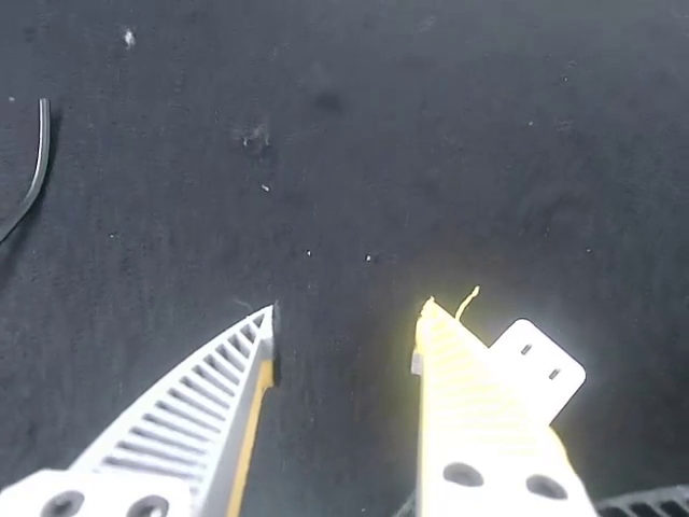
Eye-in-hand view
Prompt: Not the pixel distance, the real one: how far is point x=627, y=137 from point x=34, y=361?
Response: 30.4cm

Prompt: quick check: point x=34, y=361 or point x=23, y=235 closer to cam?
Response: Point x=34, y=361

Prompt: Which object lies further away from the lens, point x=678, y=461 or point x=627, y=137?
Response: Point x=627, y=137

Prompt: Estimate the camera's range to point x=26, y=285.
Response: 22.0cm

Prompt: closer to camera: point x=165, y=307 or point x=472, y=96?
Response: Point x=165, y=307

